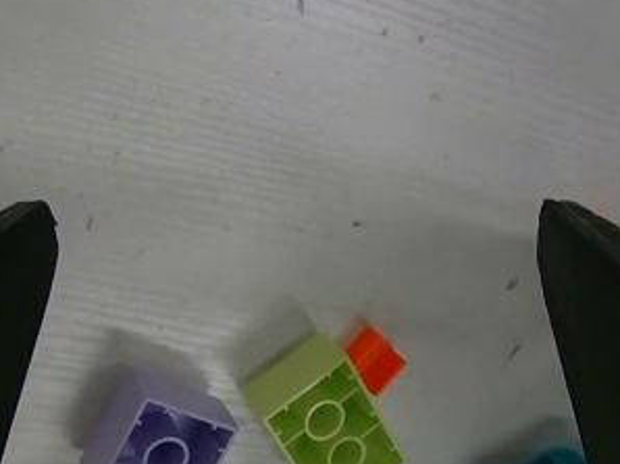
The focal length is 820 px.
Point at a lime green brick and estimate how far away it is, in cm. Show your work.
Position in the image: (313, 404)
Edge pixels: (284, 453), (369, 397)
Size in the image = √((369 - 284)² + (453 - 397)²) = 102 px
Real size ≈ 3.1 cm
Distance from the camera = focal length · real size / size in the image = 820 · 3.1 / 102 = 24.9 cm
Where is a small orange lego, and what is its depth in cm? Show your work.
Position in the image: (373, 356)
Edge pixels: (354, 341), (392, 379)
Size in the image = √((392 - 354)² + (379 - 341)²) = 54 px
Real size ≈ 1.8 cm
Distance from the camera = focal length · real size / size in the image = 820 · 1.8 / 54 = 27.3 cm
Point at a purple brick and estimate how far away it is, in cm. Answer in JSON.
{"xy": [161, 440], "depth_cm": 22.4}
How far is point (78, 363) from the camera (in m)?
0.23
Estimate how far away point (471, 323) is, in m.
0.29
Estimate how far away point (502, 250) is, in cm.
29.1
